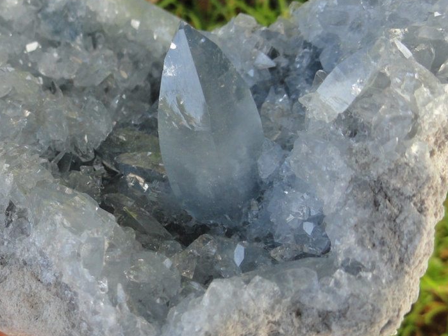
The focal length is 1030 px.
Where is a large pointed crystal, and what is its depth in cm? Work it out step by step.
Location: (207, 129)
Edges: (190, 25), (224, 222)
Apparent span = sqrt((224 - 190)^2 + (222 - 25)^2) = 200 px
Actual span: about 3.5 cm
Distance = focal length * actual span / apparent span = 1030 * 3.5 / 200 = 18.0 cm
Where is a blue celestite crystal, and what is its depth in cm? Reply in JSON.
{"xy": [175, 157], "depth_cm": 18.2}
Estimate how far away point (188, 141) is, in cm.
18.0
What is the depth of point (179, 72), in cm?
17.8
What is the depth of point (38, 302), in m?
0.177
